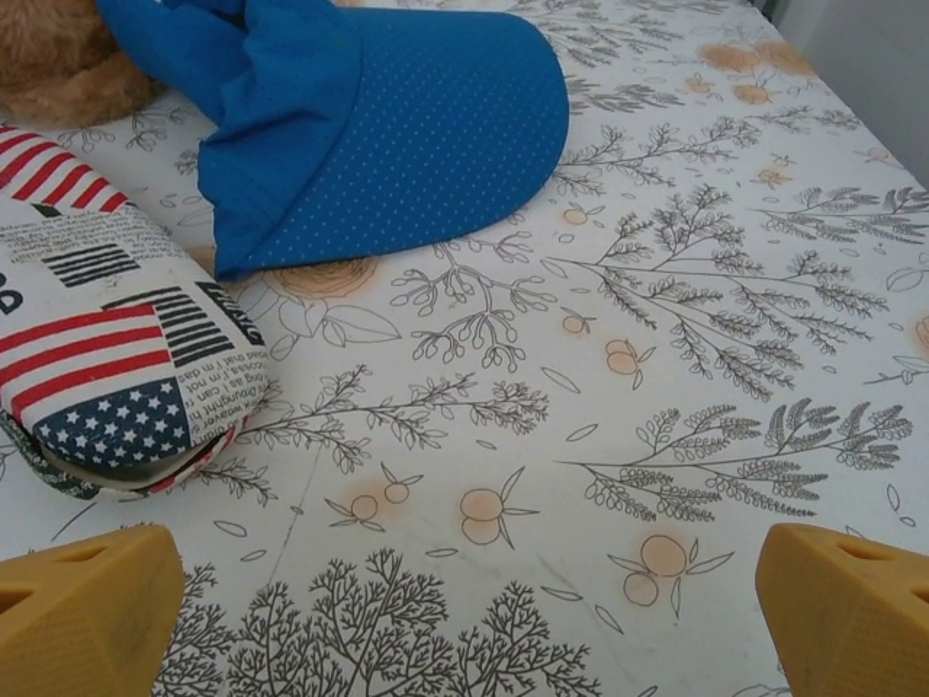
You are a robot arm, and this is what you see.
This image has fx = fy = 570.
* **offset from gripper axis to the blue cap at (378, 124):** left: 1.2 inches, up: 2.1 inches
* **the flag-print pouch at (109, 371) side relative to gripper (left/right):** left
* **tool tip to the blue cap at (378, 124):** 6.1 inches
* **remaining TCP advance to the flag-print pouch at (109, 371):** 1.9 inches
